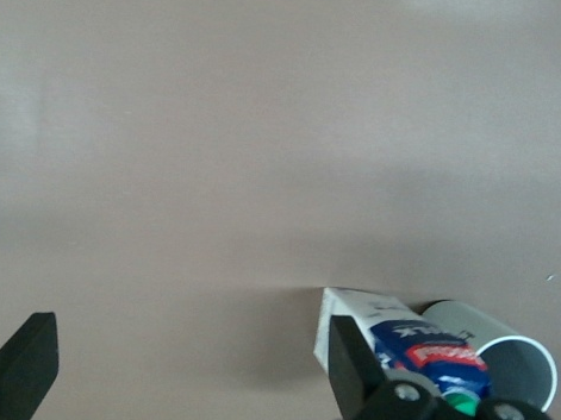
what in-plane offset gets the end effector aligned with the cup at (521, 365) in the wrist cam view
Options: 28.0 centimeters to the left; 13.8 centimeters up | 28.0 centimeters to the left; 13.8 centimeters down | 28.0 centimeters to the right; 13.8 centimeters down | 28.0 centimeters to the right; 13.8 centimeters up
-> 28.0 centimeters to the right; 13.8 centimeters down
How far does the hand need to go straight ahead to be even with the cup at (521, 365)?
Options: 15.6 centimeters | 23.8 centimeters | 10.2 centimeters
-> 23.8 centimeters
